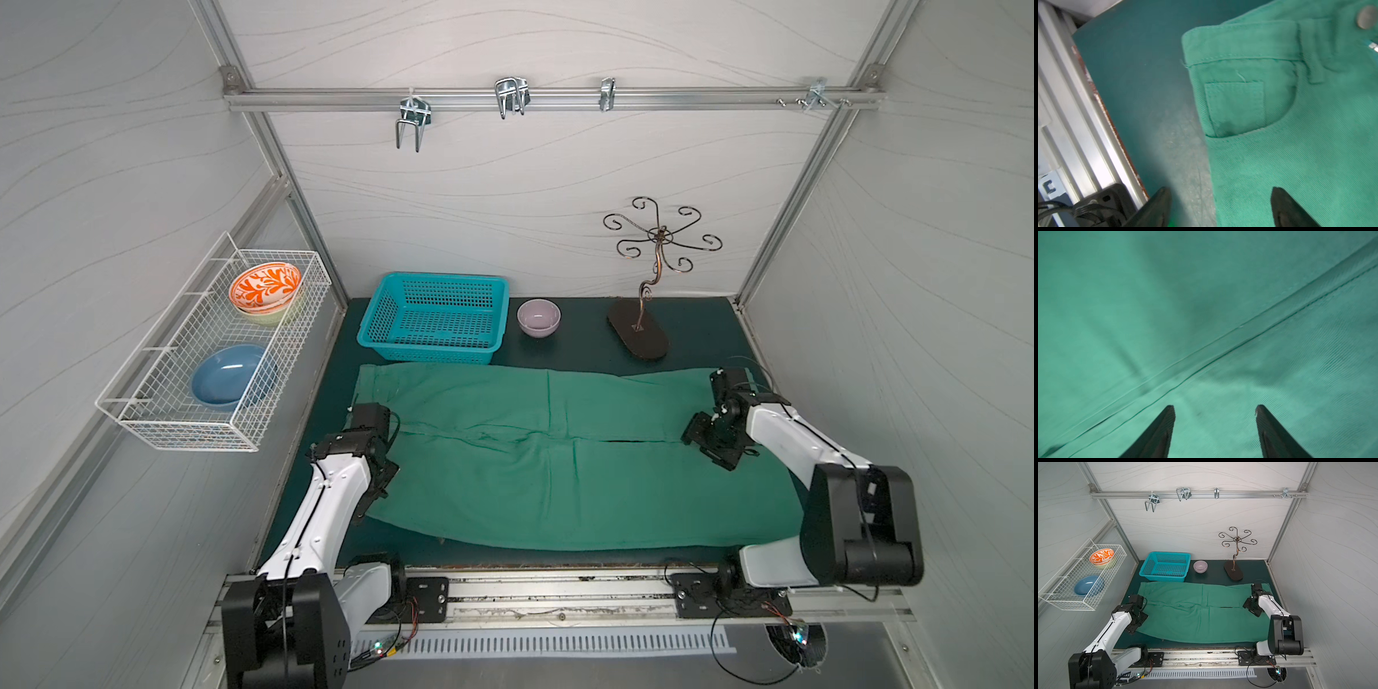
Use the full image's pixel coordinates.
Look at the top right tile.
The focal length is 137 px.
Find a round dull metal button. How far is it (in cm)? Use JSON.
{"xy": [1367, 17], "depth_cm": 11.6}
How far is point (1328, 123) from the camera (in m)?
0.133
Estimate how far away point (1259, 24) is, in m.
0.131
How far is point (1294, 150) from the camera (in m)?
0.140
